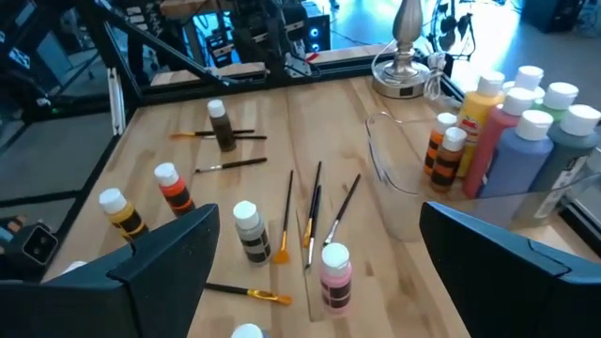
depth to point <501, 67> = 2.450m
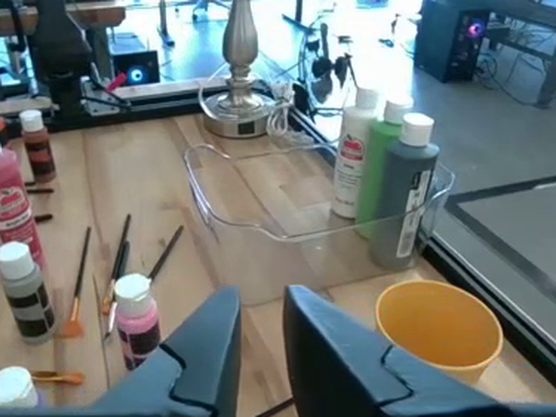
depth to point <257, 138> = 0.806m
